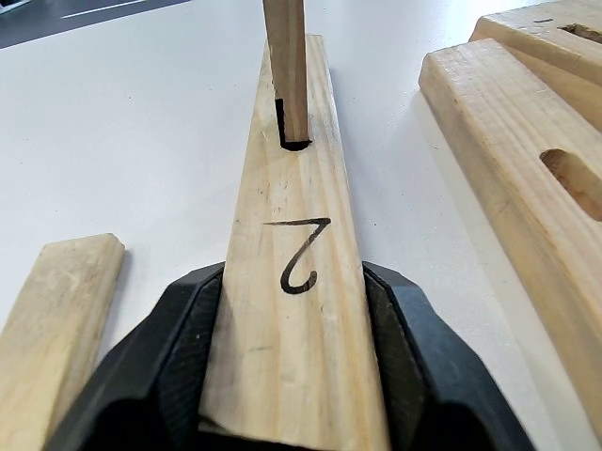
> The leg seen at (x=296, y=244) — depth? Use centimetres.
I'd estimate 8.9 cm.
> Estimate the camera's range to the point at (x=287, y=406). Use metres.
About 0.063 m.
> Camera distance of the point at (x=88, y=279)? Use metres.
0.095 m.
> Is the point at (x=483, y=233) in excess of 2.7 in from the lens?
yep
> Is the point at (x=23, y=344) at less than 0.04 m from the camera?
nope
